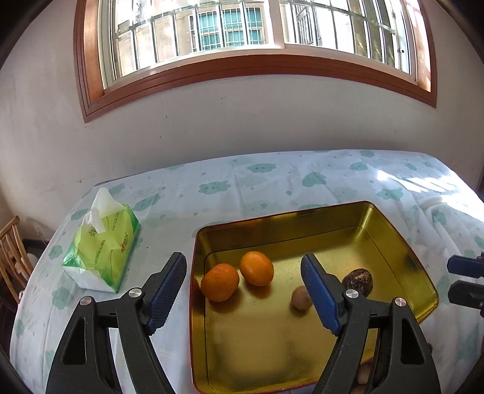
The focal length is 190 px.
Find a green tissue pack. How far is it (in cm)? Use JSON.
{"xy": [101, 246], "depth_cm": 19.0}
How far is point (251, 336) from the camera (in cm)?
14.9
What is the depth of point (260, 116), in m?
0.533
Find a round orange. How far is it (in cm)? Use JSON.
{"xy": [256, 265], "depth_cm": 18.4}
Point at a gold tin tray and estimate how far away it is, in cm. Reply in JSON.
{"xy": [251, 344], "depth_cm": 14.2}
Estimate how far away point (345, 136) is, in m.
0.558
